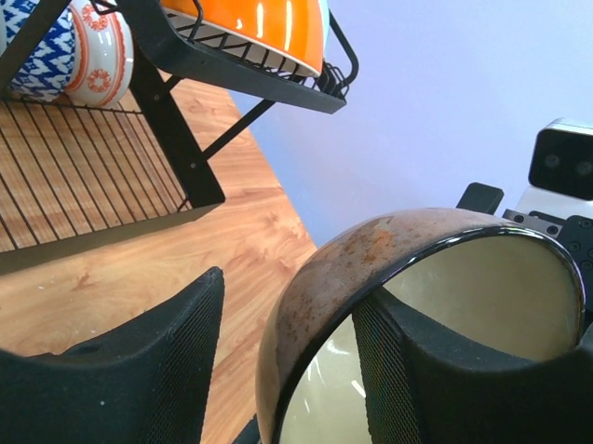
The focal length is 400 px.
How far should I advance the hand so its fingertips are level with the orange bowl at (271, 23)? No need to be exact. Answer: 5 inches from the fingertips.
Should you shift left or right to be lined up with the rack at (30, 181)? Answer: Left for the rack at (30, 181).
How far forward of the tool tip is the rack at (30, 181), along the tool axis? No need to be exact. Answer: Roughly 7 inches.
